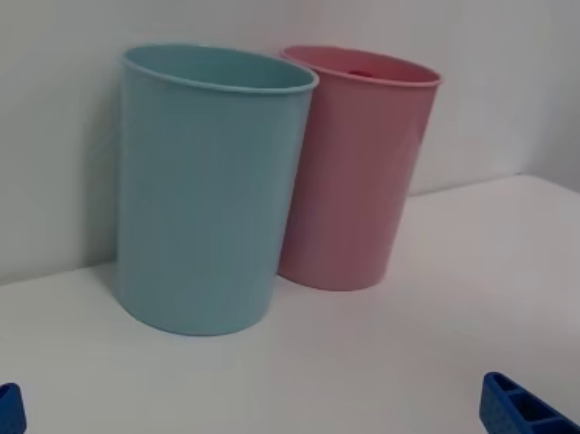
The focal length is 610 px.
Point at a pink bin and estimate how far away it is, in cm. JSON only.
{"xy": [365, 130], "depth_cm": 56.2}
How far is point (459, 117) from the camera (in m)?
0.903
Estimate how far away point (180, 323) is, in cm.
52.9
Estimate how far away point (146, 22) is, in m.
0.547
